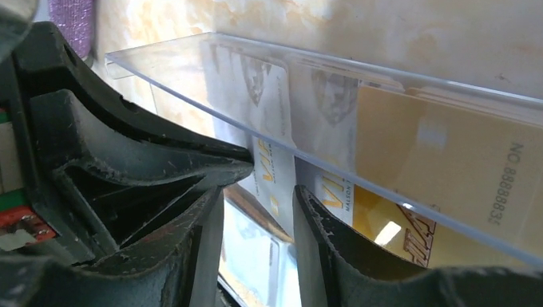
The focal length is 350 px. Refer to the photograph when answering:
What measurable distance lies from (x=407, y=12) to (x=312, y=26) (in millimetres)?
42

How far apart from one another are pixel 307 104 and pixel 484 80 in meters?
0.067

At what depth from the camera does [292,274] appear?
0.218 metres

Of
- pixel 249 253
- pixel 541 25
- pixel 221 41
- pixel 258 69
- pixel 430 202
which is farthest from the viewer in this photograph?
pixel 249 253

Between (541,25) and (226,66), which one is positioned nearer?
(541,25)

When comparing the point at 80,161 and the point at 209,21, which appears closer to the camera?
the point at 80,161

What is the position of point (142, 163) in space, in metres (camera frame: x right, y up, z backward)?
(-0.046, -0.003, -0.122)

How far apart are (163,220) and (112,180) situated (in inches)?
2.53

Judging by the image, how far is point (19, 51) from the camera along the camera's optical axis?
93mm

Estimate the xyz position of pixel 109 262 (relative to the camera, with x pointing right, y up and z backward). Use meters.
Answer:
(-0.033, -0.023, -0.071)

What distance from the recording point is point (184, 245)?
0.275ft

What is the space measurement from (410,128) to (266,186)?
0.094 m

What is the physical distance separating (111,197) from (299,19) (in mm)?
104

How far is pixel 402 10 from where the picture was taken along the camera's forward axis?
0.109 m

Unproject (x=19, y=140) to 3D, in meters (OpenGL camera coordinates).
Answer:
(-0.060, 0.003, -0.080)

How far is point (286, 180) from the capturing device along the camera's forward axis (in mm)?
174

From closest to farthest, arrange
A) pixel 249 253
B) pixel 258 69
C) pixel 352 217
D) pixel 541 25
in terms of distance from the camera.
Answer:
pixel 541 25, pixel 352 217, pixel 258 69, pixel 249 253

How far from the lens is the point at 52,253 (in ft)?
0.318

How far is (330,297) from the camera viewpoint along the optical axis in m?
0.065

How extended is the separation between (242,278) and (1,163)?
0.240 meters

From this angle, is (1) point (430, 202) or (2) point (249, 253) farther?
(2) point (249, 253)

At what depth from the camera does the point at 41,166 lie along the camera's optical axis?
81 millimetres

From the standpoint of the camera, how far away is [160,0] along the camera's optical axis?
236mm
